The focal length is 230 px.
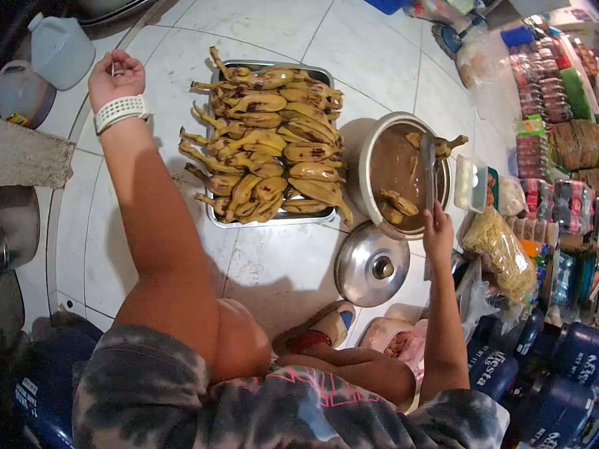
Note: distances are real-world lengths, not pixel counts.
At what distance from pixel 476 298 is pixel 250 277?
35.38 inches

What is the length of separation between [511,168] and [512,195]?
0.806 ft

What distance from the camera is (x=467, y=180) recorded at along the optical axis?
2.194ft

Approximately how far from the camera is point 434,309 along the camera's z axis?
30.1cm

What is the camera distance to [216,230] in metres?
0.50

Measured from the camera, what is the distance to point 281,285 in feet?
1.81

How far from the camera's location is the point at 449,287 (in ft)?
0.96

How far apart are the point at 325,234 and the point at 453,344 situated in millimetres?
397

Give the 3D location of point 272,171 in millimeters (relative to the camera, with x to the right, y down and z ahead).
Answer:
(-56, -108, 467)

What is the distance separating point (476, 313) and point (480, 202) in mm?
472

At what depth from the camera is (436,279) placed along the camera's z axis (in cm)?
31.0

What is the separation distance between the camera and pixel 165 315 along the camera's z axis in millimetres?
164

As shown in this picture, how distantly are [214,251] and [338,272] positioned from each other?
1.049 ft

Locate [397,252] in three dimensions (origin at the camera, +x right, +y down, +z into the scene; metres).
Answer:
(0.293, 0.086, 0.647)

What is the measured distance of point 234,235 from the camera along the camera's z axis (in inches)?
20.06

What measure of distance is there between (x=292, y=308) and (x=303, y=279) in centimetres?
8.2

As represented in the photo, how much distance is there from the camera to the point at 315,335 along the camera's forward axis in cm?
54.3

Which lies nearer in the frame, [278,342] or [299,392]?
[299,392]

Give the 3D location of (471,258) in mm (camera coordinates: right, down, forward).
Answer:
(697, 137, 742)
